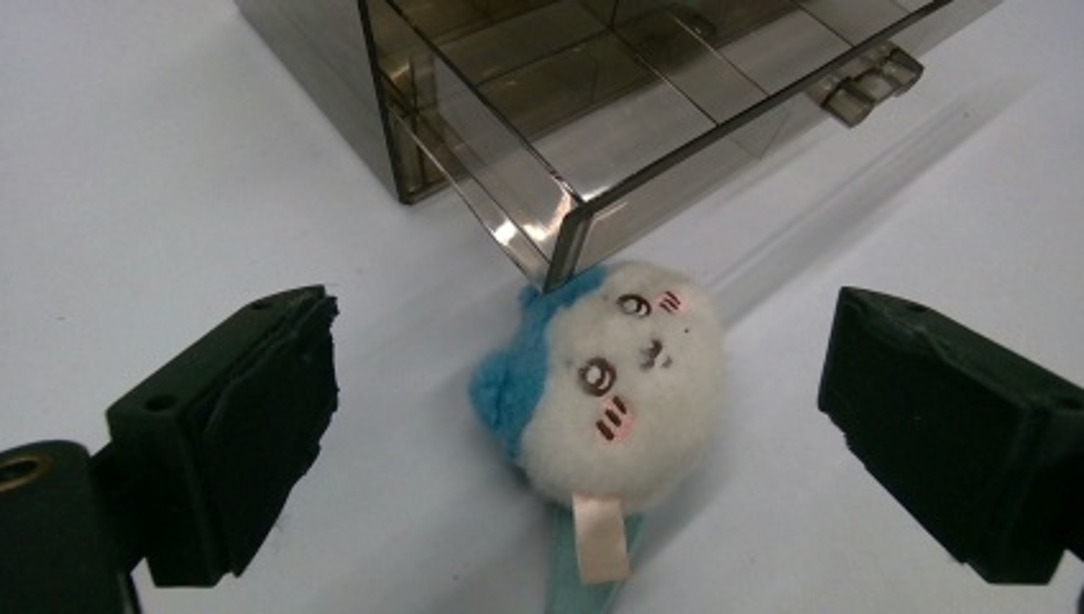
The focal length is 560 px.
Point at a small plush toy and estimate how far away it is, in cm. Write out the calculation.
Location: (596, 392)
Edge pixels: (511, 460), (719, 382)
Apparent size = √((719 - 511)² + (460 - 382)²) = 222 px
Physical size ≈ 5.0 cm
Depth = focal length × physical size / apparent size = 560 × 5.0 / 222 = 12.6 cm
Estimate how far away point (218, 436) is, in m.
0.063
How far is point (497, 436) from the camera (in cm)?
12.8
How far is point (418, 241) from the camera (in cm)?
17.6
